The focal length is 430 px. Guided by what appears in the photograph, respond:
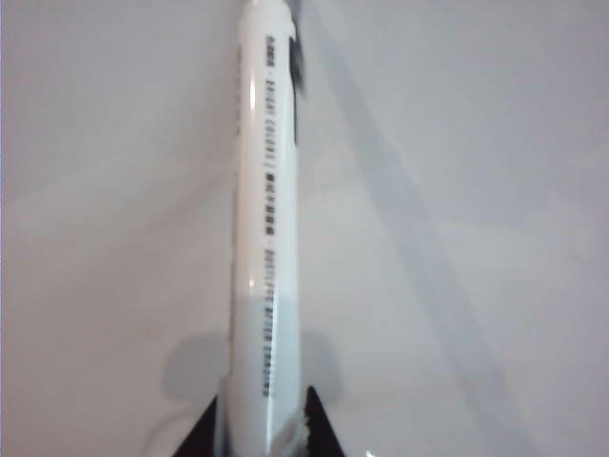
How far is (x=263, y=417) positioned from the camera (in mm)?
88

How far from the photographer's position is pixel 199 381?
233 millimetres

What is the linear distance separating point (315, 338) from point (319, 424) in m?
0.113

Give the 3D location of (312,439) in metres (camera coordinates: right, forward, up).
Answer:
(0.000, 0.082, -0.040)

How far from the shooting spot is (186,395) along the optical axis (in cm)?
23.9

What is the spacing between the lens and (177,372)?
0.774 ft

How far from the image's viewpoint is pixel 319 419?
0.281 feet

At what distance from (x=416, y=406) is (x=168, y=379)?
133 millimetres

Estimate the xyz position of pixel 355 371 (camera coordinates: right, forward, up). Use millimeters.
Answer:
(21, 196, -65)

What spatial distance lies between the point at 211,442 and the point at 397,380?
128mm

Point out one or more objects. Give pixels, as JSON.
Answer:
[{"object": "marker pen", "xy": [266, 218]}]

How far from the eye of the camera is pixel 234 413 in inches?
3.51

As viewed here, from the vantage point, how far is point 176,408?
0.245m

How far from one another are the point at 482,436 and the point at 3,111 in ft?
0.862

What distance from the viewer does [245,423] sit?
0.088 metres
